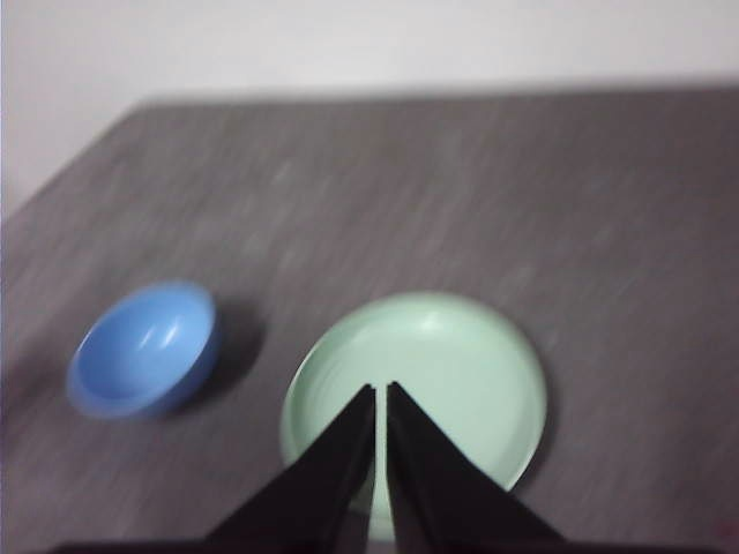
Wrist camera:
width across the blue bowl:
5 inches
range the blue bowl at (x=146, y=349) to the green plate at (x=450, y=371):
12 inches
closer to camera (the blue bowl vs the green plate):
the green plate
